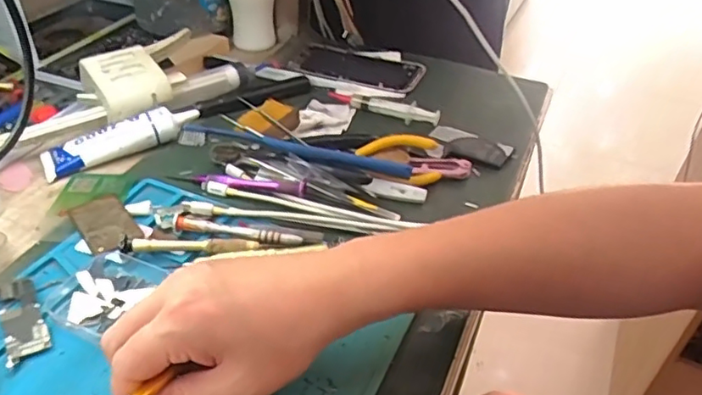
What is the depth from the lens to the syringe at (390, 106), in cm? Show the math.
Edges: (329, 91), (438, 121)
Physical span across the line of sight ≈ 11.3 cm
Span in pixels = √((438 − 329)² + (121 − 91)²) = 113 px
Focal length ≈ 580 px
Distance = focal length × physical span ÷ span in pixels = 580 × 11.3 ÷ 113 = 58.0 cm
